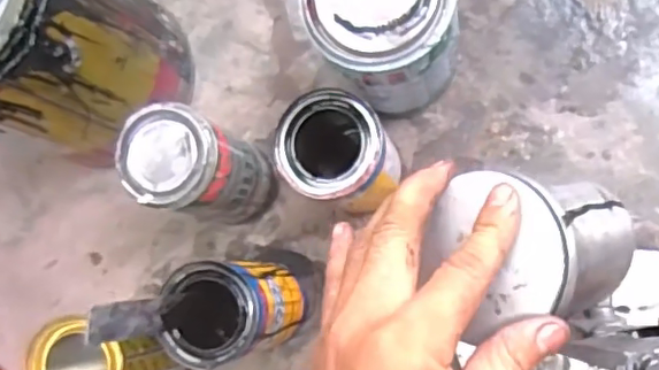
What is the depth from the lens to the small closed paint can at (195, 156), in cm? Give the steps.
Edges: (115, 148), (277, 181)
Actual size across the view: about 12.9 cm
Size in the image = sqrt((277 - 115)^2 + (181 - 148)^2) = 165 px
Focal length: about 660 px
Distance = focal length * actual size / size in the image = 660 * 12.9 / 165 = 51.6 cm
